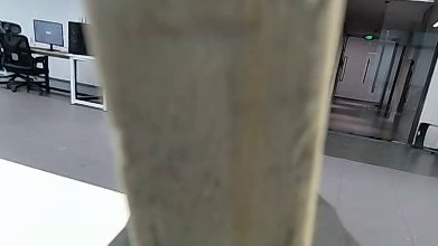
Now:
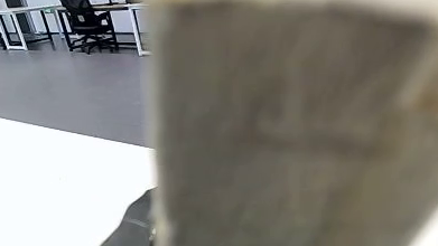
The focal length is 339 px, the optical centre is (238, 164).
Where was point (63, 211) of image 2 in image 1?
out of view
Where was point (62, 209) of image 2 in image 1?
out of view
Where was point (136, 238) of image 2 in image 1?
on the gripper
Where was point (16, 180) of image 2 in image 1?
out of view
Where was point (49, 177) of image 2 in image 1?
out of view
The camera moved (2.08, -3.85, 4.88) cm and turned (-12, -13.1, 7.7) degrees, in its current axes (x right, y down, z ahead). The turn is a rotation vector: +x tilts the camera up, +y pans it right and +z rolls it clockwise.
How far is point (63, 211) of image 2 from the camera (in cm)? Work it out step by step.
Match in image 1: out of view, so can't triangulate
Estimated depth ≈ 40.8 cm
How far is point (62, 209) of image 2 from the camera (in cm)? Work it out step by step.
Match in image 1: out of view, so can't triangulate
Estimated depth ≈ 41.2 cm
